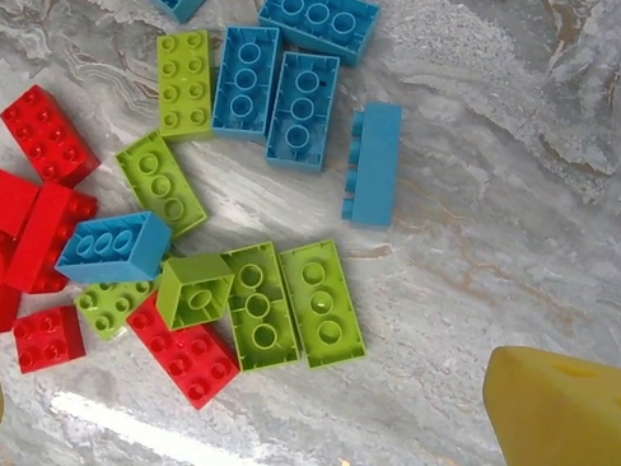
Question: Give the depth of the lime green brick at (313, 270) relative to the camera. Report lengths in cm. Roughly is fine. Leave out the unit.
Answer: 28

Question: How long is it, the lime green brick at (313, 270) (cm)? Roughly is fine. Leave out the unit.
Answer: 6

Question: For the log: distance between the small red four-stud plastic brick at (191, 354) and the lime green brick at (313, 270) (cm)? Roughly is fine. Leave out the unit.
Answer: 8

Question: Jaw opening for the lime green brick at (313, 270) (cm)? Roughly is fine. Leave out the unit.
Answer: 3

Question: What's the z-distance of the small red four-stud plastic brick at (191, 354) from the camera (cm)? Roughly is fine. Leave out the unit.
Answer: 27

